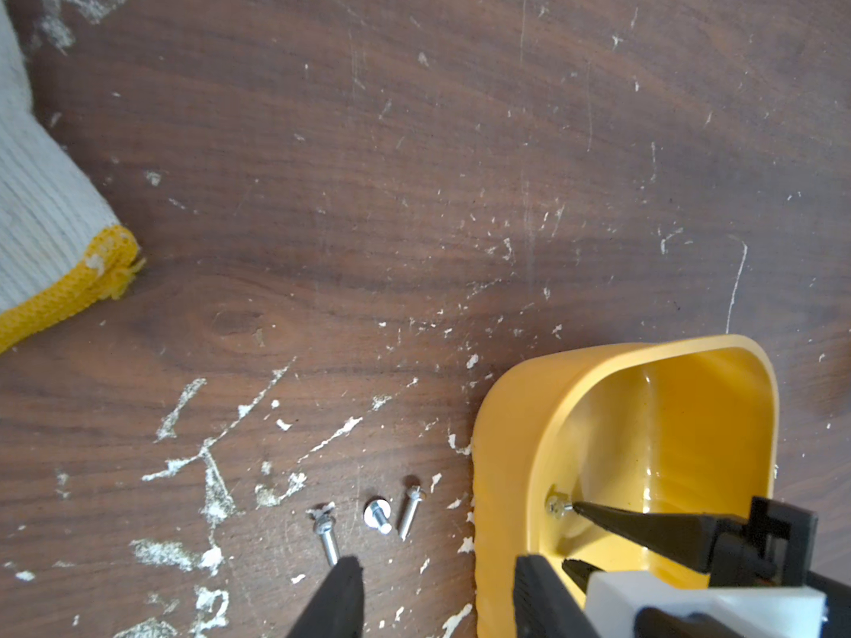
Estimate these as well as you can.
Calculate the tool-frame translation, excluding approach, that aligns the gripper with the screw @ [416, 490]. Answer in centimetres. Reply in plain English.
The alignment correction needed for the screw @ [416, 490] in the gripper's own frame is 0.9cm left and 5.4cm down.

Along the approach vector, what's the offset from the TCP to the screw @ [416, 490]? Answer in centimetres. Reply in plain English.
Projected onto the approach axis, the distance from the fingertips to the screw @ [416, 490] comes to 8.0cm.

